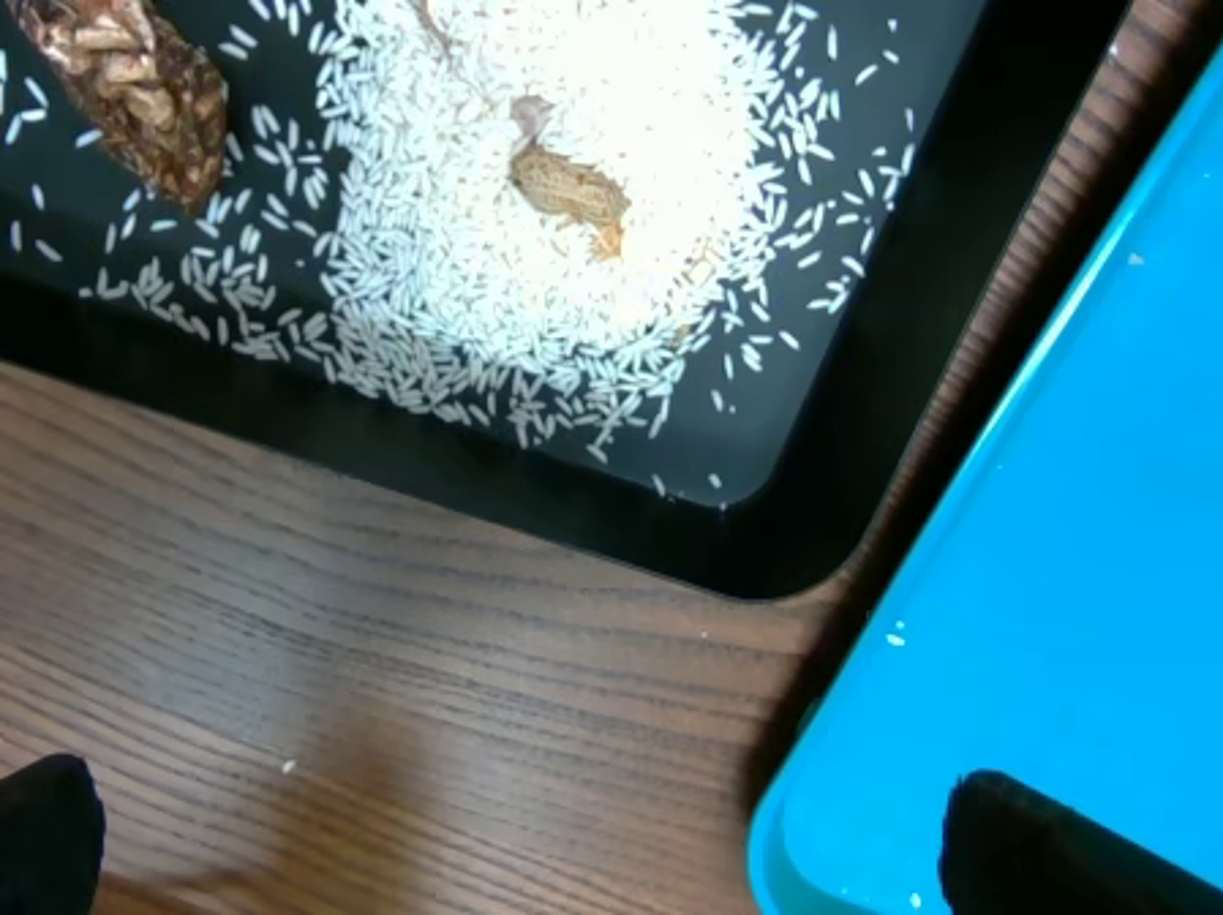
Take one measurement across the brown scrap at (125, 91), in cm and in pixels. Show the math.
Physical size ≈ 2.7 cm
Endpoints: (87, 118), (190, 46)
Size in the image = √((190 - 87)² + (118 - 46)²) = 126 px
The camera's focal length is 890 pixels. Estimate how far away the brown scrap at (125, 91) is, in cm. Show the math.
Distance from the camera = focal length · physical size / size in the image = 890 · 2.7 / 126 = 19.1 cm
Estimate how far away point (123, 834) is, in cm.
27.2
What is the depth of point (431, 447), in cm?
22.4
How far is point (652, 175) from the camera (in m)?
0.212
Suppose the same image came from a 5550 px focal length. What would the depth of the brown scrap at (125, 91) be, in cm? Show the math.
Distance from the camera = focal length · physical size / size in the image = 5550 · 2.7 / 126 = 118.9 cm
